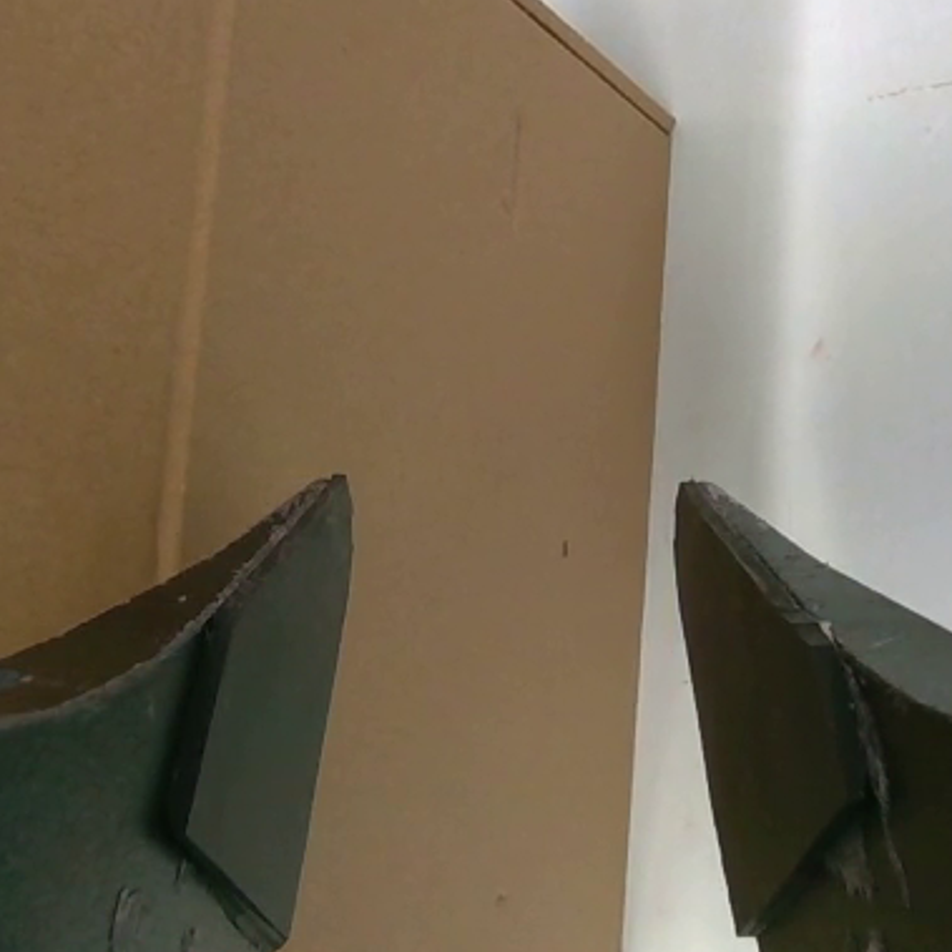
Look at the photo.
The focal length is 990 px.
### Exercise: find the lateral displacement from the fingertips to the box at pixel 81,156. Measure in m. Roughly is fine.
left: 0.06 m

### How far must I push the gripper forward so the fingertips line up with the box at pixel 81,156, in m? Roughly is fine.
about 0.04 m

